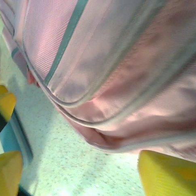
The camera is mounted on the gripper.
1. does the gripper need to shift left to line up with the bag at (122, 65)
no
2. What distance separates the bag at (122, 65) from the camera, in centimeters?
12.6 centimetres
